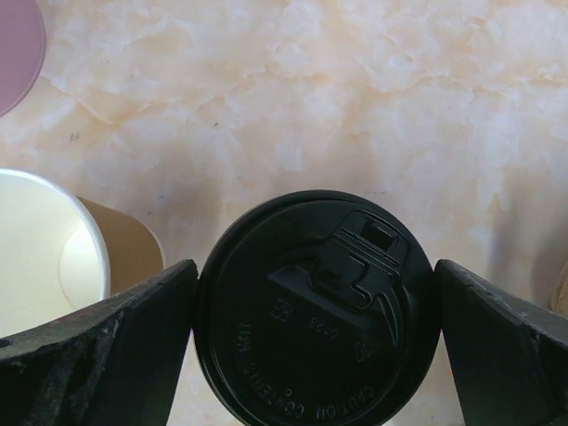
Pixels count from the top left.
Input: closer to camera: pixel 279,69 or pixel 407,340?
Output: I'd say pixel 407,340.
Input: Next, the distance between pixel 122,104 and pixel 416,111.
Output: That's roughly 18.0 centimeters.
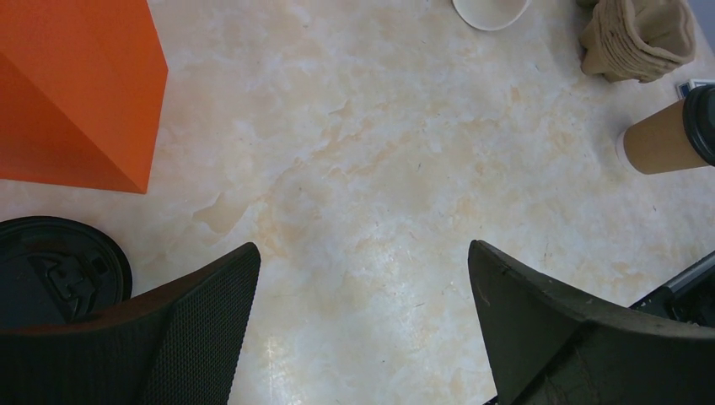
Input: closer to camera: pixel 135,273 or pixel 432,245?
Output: I'd say pixel 135,273.
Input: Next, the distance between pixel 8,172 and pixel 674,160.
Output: That's roughly 60.7 centimeters.
